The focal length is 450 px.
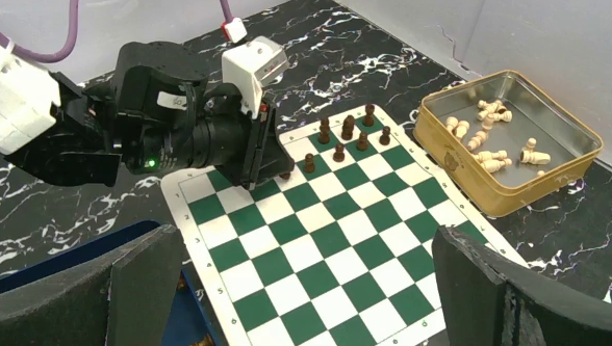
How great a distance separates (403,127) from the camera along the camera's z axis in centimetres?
65.6

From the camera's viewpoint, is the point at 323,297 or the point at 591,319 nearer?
the point at 591,319

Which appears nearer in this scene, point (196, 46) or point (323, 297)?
point (323, 297)

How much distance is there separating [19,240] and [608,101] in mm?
766

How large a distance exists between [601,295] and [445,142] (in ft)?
0.816

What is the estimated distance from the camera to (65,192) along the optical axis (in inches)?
22.66

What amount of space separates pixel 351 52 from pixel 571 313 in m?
0.746

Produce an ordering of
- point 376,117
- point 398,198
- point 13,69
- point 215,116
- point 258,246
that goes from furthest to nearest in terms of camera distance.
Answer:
point 376,117 > point 398,198 > point 258,246 > point 215,116 > point 13,69

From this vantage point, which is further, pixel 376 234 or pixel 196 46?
pixel 196 46

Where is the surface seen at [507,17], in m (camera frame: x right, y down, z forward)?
(0.298, -0.231, 0.654)

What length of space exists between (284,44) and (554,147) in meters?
0.464

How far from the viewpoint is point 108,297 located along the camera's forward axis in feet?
0.332

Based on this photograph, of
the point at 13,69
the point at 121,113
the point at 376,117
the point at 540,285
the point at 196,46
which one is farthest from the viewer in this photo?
the point at 196,46

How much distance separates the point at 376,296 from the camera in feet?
1.575

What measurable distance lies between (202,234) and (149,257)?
16.46 inches

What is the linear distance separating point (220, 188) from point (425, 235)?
261mm

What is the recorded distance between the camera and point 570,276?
496 millimetres

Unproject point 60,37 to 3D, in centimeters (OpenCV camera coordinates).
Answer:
(-37.5, -20.8, 71.2)

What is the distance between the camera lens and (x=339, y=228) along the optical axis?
538mm

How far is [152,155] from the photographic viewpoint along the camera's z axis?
0.413 metres

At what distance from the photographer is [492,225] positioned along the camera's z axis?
541mm

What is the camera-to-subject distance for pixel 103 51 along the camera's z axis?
768 mm

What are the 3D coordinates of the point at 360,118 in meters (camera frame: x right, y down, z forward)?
(0.081, -0.080, 0.665)
